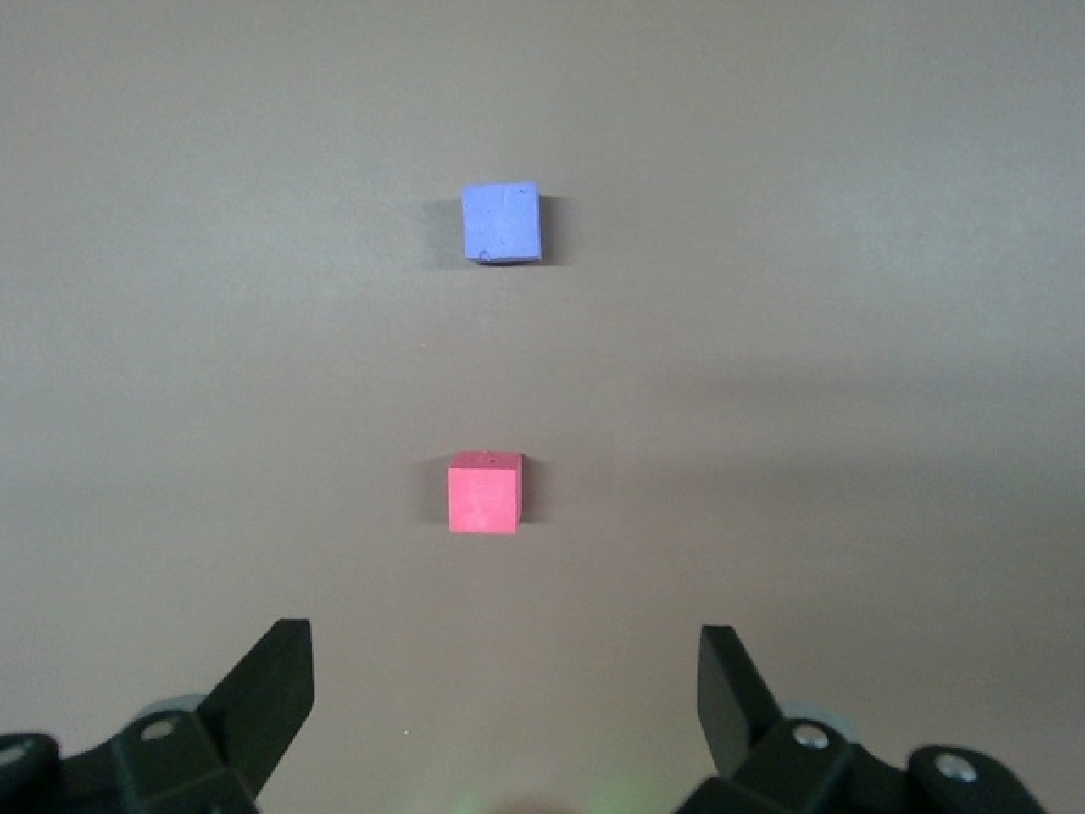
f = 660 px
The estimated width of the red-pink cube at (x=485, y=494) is 6.4 centimeters.
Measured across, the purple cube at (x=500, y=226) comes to 6.4 centimeters.
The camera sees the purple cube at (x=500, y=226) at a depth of 54.2 centimeters.
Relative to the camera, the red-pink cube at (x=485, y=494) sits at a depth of 57.6 centimeters.
